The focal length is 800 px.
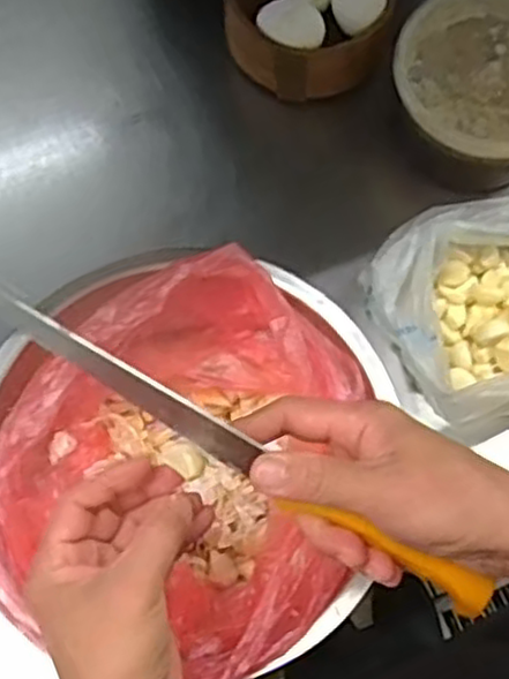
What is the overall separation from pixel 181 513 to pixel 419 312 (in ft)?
0.791

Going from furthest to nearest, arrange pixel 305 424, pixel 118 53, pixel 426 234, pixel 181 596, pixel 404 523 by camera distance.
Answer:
pixel 118 53, pixel 426 234, pixel 181 596, pixel 305 424, pixel 404 523

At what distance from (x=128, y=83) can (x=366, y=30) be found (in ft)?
0.688

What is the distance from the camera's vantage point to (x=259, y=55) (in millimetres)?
669

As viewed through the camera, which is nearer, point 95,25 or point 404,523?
point 404,523

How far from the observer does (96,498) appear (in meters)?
0.413

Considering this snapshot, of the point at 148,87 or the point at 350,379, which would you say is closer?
the point at 350,379

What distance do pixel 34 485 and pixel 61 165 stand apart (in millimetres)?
287

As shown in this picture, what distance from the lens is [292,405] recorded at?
390mm

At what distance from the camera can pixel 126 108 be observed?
2.318 ft

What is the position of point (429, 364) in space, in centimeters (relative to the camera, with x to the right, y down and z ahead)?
(12.0, 1.8, 54.2)

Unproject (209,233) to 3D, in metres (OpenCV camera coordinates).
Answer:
(-0.037, -0.088, 0.673)

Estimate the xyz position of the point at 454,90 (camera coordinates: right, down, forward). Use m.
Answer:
(0.152, -0.189, 0.610)

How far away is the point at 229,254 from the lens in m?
0.500

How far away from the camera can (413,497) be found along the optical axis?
1.131ft

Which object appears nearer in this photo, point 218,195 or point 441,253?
point 441,253

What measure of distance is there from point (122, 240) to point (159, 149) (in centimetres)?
8.8

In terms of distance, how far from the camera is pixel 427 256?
1.843ft

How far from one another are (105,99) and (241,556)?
16.19 inches

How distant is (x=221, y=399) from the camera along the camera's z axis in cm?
59.5

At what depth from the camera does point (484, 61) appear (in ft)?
2.043

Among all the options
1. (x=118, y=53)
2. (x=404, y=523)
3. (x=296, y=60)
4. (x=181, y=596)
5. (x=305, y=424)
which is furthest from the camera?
(x=118, y=53)

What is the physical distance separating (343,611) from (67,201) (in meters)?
0.406
